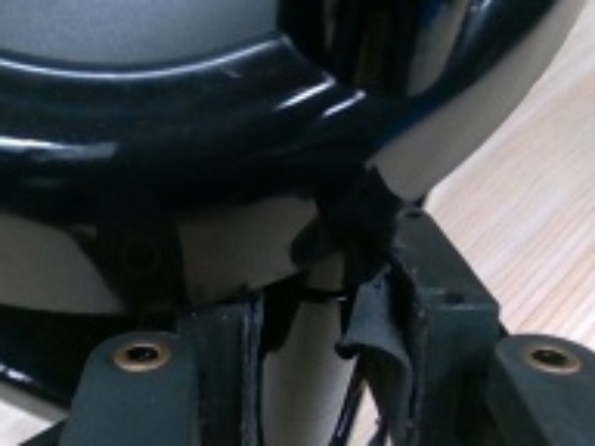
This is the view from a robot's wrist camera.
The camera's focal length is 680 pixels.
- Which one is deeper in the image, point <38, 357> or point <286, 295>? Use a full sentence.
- In this photo, of point <286, 295> and point <38, 357>, the more distant one is point <38, 357>.
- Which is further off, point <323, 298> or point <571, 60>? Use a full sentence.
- In terms of distance to the camera, between point <323, 298> and point <571, 60> the larger belongs to point <571, 60>.
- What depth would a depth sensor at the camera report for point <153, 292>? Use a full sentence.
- In camera coordinates, point <153, 292> has a depth of 69 millimetres.
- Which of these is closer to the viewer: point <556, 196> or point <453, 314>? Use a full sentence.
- Of point <556, 196> and point <453, 314>, the one in front from the camera's view is point <453, 314>.
